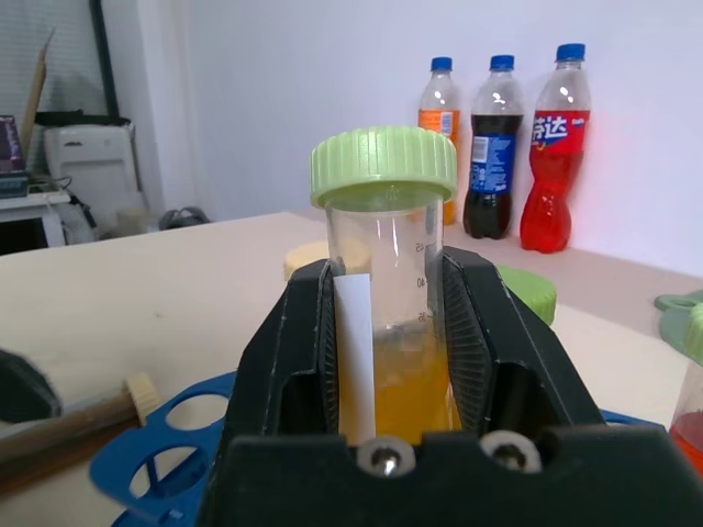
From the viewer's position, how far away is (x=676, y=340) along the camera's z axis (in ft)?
1.14

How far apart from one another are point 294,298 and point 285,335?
1.1 centimetres

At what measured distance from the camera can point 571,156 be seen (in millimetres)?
525

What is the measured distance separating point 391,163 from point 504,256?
0.51 m

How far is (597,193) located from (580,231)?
2.07 inches

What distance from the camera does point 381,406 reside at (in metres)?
0.09

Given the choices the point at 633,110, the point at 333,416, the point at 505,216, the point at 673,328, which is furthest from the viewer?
the point at 505,216

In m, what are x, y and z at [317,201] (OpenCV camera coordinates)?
(-0.006, -0.013, 0.091)

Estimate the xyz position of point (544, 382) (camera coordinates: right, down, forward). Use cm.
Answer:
(2.9, 1.7, 6.4)

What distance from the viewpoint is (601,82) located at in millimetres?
513

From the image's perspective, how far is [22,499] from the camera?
0.680 feet

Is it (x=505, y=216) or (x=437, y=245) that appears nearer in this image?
(x=437, y=245)

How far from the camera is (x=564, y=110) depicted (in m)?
0.51

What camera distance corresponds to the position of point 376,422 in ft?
0.29

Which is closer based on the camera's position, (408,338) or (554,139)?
(408,338)

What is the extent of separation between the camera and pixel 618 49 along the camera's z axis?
19.37 inches

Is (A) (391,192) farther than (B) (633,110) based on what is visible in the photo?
No

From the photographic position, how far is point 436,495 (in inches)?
2.01

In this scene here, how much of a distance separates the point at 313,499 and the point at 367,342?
0.125 ft

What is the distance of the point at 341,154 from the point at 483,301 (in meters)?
0.04

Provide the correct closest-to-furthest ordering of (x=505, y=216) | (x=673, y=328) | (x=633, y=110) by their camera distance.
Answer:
(x=673, y=328) < (x=633, y=110) < (x=505, y=216)

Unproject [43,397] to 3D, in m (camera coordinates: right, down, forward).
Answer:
(-0.117, 0.052, 0.165)

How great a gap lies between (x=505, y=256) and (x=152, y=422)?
1.559 ft
